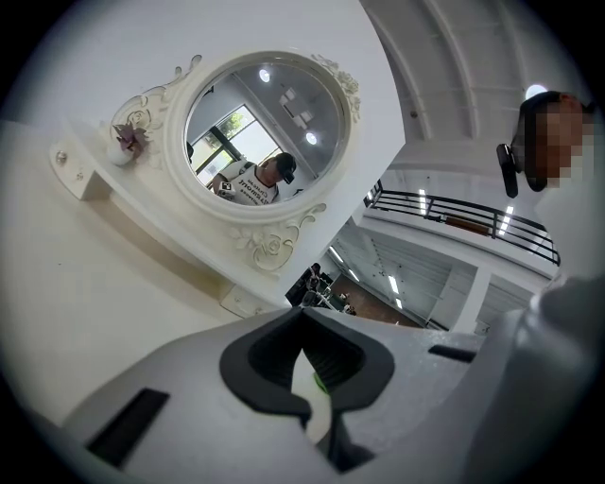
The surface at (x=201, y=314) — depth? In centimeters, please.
about 22.9 centimeters
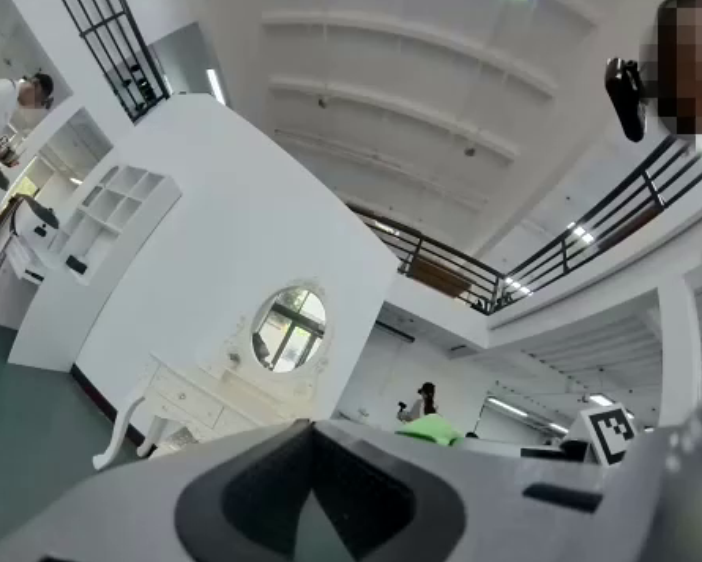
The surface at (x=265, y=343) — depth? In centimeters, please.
about 142.2 centimeters
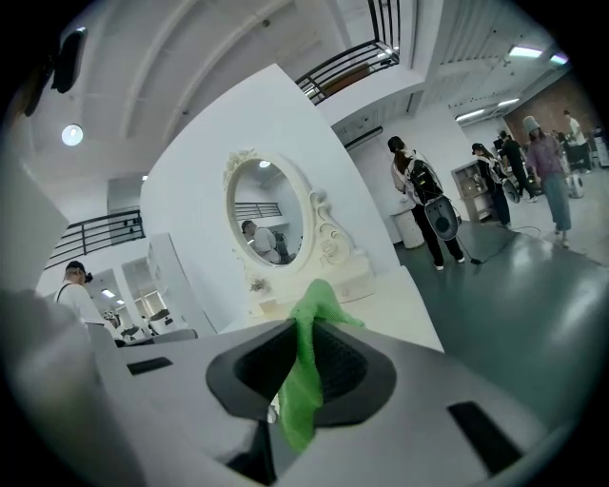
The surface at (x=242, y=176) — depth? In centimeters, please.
about 72.0 centimeters
